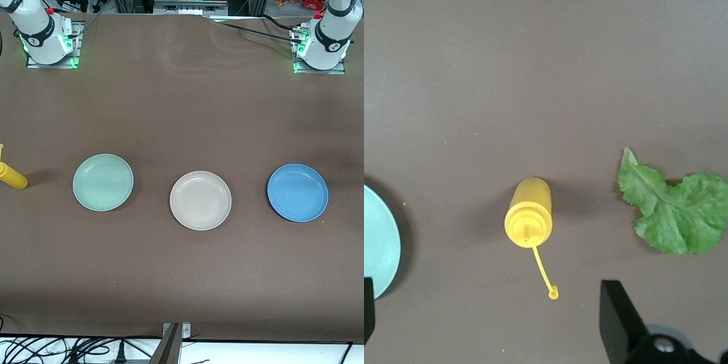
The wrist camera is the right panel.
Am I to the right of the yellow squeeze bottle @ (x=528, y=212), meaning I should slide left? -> No.
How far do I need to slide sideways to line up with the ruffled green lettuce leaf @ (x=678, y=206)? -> Just about 22.5 cm to the right.
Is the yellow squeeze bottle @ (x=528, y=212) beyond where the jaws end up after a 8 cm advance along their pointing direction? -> Yes.
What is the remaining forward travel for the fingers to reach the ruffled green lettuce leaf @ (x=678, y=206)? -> 32.8 cm.
